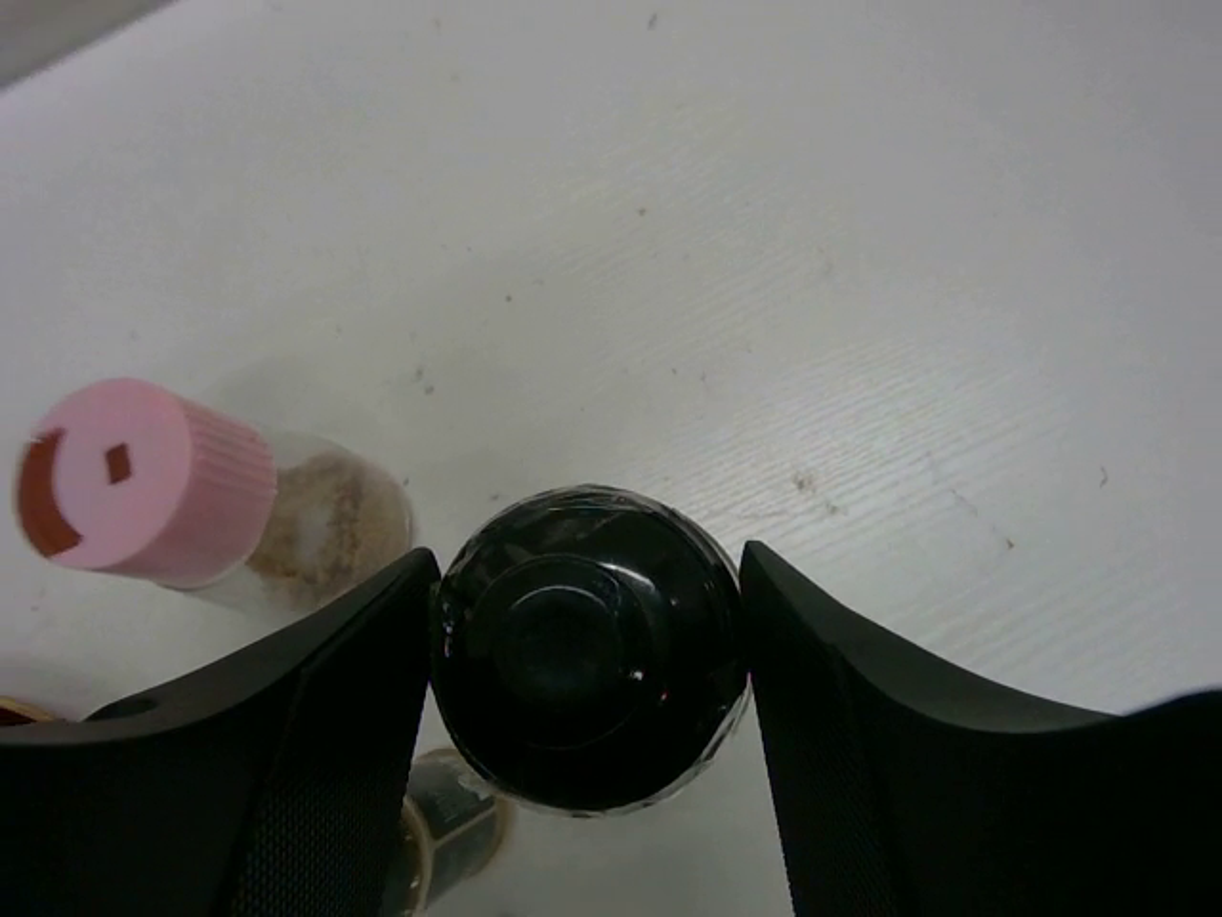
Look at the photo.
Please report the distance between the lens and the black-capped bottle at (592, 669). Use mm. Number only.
115

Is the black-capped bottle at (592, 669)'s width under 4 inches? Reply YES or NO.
YES.

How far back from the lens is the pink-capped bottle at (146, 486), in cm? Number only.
17.1

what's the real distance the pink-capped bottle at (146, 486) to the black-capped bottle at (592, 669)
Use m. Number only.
0.122

